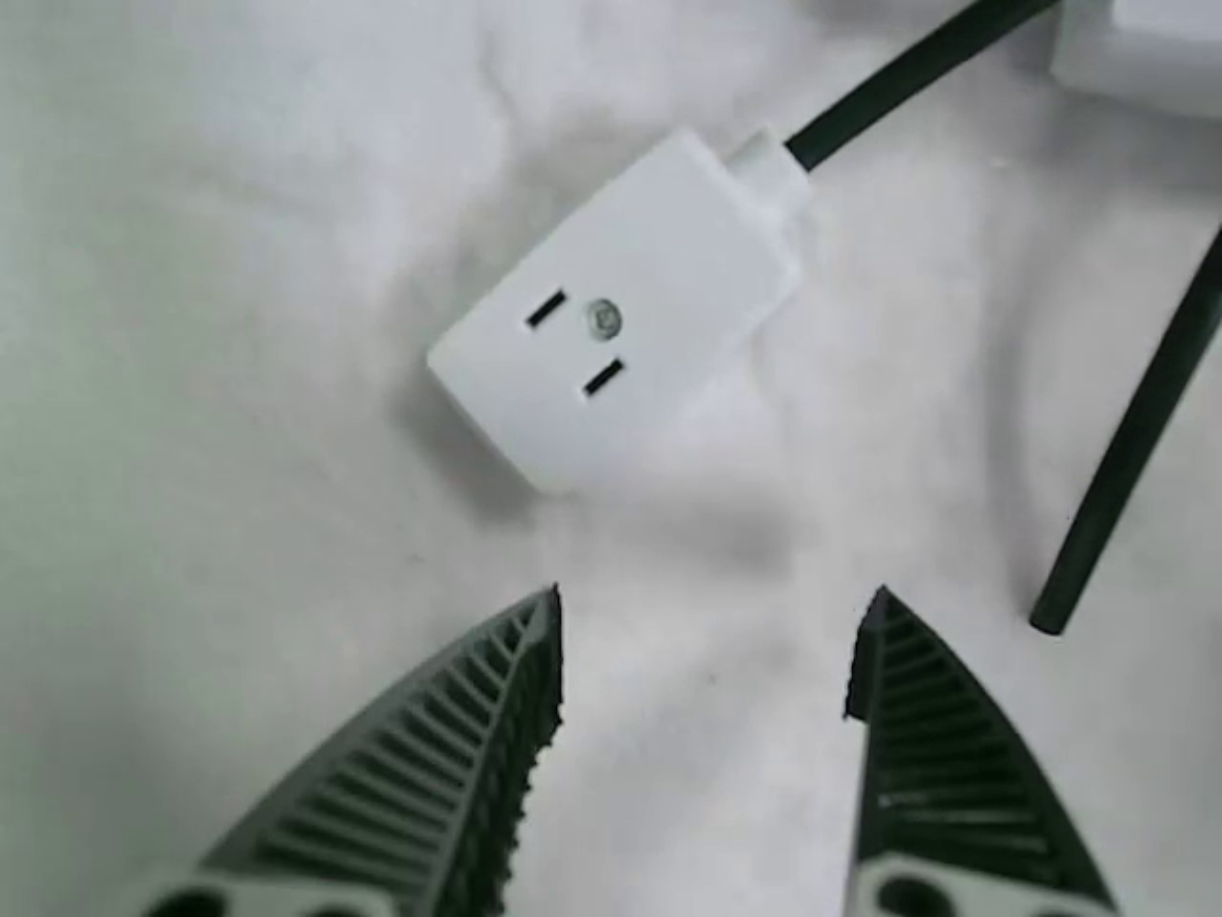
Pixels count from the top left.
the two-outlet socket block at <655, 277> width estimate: 24 mm
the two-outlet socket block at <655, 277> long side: 49 mm
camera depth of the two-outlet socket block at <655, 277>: 101 mm
